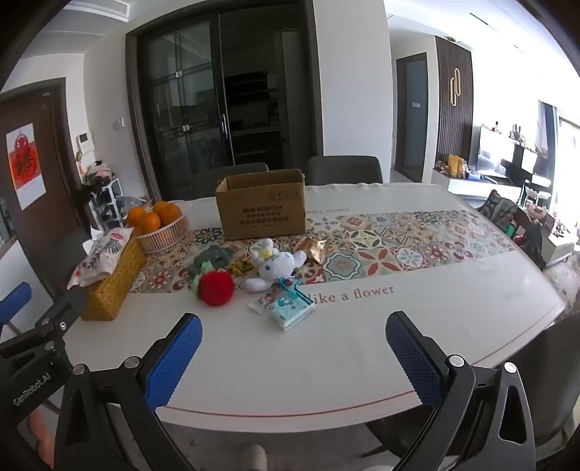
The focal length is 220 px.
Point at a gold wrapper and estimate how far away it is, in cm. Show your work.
Location: (315, 249)
Opposite edges: (299, 240), (326, 253)
Span in pixels = sqrt((326 - 299)^2 + (253 - 240)^2) = 30 px
True span ≈ 7.5 cm
Distance from the camera = focal length * true span / span in pixels = 220 * 7.5 / 30 = 55.0 cm
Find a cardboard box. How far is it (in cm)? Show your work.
Location: (264, 203)
Opposite edges: (218, 209), (304, 200)
Span in pixels = sqrt((304 - 218)^2 + (209 - 200)^2) = 86 px
True span ≈ 22.7 cm
Distance from the camera = focal length * true span / span in pixels = 220 * 22.7 / 86 = 58.1 cm
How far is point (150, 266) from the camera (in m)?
0.555
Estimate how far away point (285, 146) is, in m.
1.811
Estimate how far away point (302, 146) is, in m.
1.813
